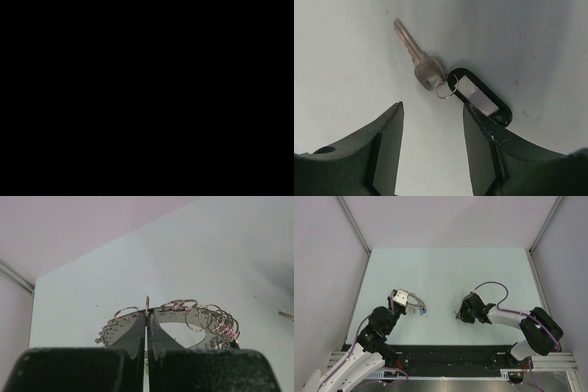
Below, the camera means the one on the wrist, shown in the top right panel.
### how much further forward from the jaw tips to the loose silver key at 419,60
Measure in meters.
0.029 m

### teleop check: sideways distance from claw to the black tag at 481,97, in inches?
right 1.2 in

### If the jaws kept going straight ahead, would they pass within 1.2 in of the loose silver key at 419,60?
yes

